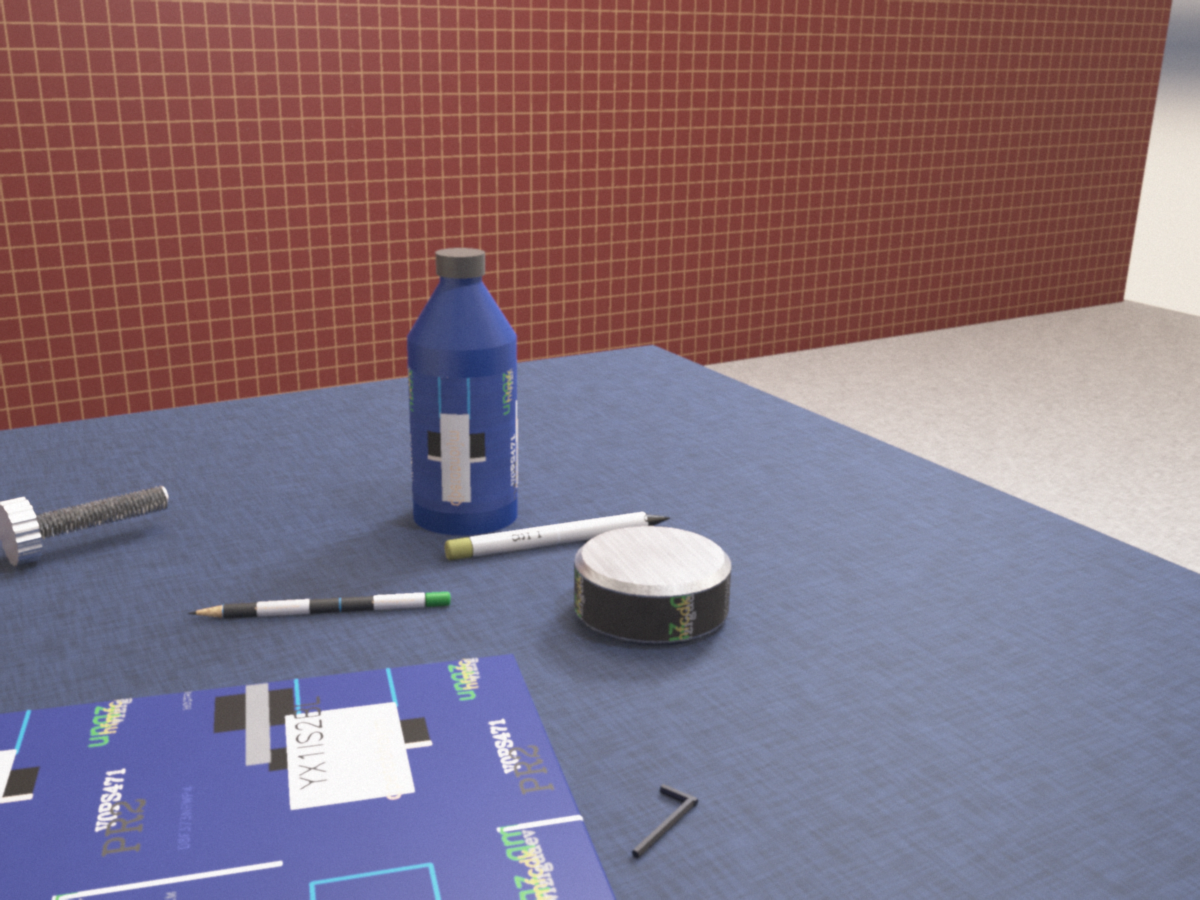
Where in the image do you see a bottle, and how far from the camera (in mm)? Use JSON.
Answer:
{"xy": [463, 404], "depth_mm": 737}

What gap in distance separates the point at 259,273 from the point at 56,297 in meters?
0.514

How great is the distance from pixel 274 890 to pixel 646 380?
0.783 m

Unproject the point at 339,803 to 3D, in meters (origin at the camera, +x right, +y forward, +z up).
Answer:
(-0.086, 0.402, -0.117)

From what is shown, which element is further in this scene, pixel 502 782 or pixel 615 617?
pixel 615 617

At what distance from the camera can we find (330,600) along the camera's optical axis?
2.168 ft

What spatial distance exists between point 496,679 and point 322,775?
86 mm

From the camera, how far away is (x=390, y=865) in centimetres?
37.3

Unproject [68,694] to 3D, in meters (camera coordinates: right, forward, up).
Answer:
(-0.253, 0.579, -0.117)

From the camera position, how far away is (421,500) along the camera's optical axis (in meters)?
0.770

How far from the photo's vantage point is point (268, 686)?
47.1 cm

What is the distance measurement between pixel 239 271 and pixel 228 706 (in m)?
2.988

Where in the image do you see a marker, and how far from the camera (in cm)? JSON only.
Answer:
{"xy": [545, 535], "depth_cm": 74.6}

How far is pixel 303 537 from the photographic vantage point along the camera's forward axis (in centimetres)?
75.9

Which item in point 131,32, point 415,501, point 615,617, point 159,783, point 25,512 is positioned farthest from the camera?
point 131,32

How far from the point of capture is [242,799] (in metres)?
0.403

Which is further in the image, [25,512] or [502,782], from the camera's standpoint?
[25,512]

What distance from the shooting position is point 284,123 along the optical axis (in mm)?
3216

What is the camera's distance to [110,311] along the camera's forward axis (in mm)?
3127
